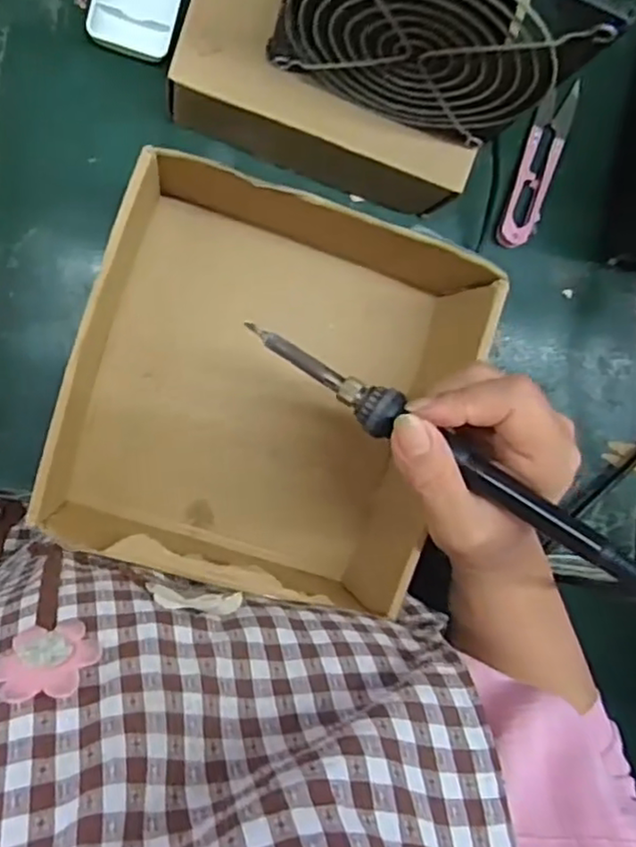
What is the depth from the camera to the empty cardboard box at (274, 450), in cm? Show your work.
Edge pixels: (335, 202), (205, 583)
Real size across the view ≈ 22.7 cm
Apparent size = √((335 - 205)² + (583 - 202)²) = 403 px
Focal length ≈ 660 px
Distance from the camera = focal length × real size / apparent size = 660 × 22.7 / 403 = 37.2 cm
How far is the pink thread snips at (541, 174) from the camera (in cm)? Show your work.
Edge pixels: (573, 81), (518, 248)
Real size across the view ≈ 10.6 cm
Apparent size = √((573 - 518)² + (248 - 81)²) = 176 px
Distance from the camera = focal length × real size / apparent size = 660 × 10.6 / 176 = 39.8 cm
